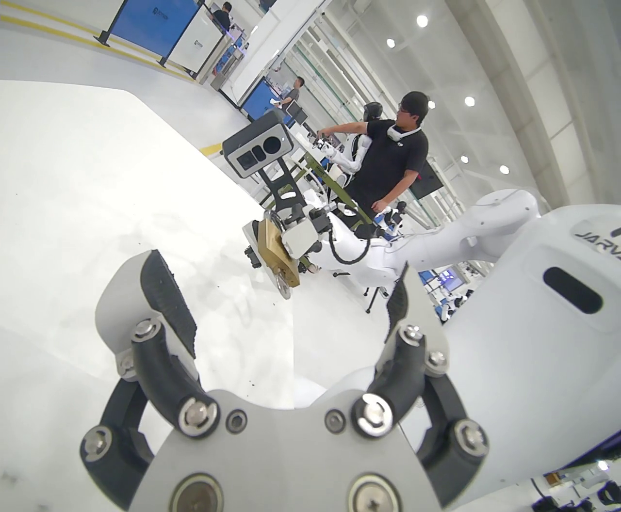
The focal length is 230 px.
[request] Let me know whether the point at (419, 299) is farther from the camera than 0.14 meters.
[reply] no
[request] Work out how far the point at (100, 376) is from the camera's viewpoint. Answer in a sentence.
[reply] Its depth is about 0.18 meters.
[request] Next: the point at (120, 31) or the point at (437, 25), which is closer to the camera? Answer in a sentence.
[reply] The point at (120, 31) is nearer the lens.
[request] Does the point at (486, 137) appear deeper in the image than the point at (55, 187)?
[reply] yes
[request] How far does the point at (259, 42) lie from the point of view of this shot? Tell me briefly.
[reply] 4.22 meters.
